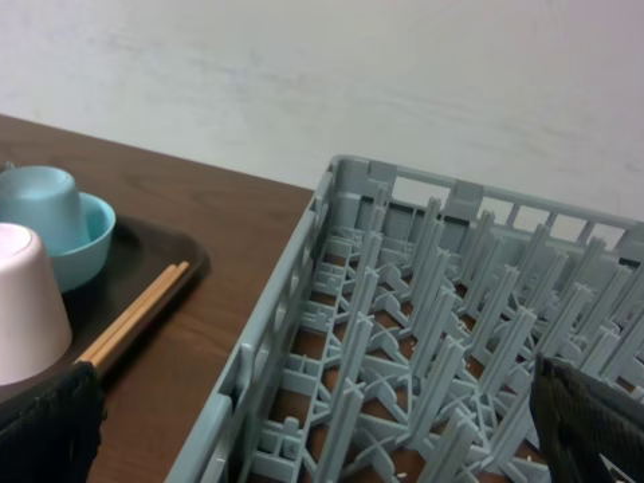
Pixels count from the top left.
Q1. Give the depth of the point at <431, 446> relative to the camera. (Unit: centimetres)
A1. I'd say 26.9 cm.

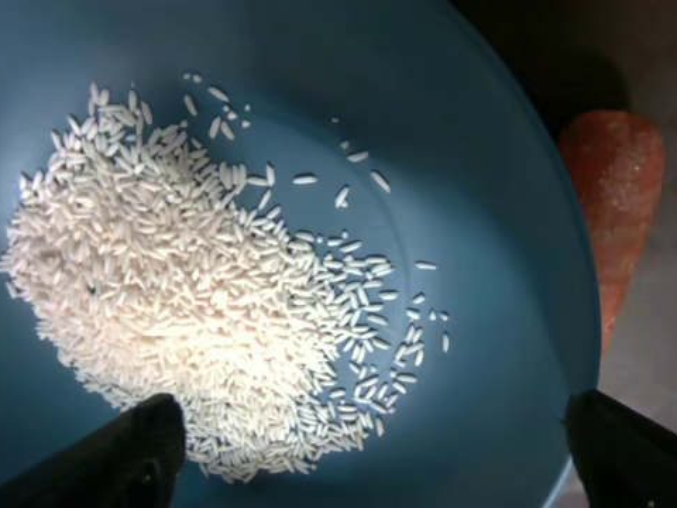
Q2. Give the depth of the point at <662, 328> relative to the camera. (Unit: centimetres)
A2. I'd say 13.3 cm.

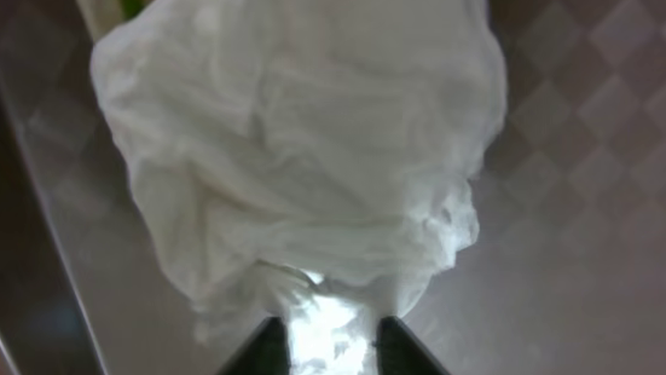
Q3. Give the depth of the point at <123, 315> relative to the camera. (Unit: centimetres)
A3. I'd say 11.0 cm.

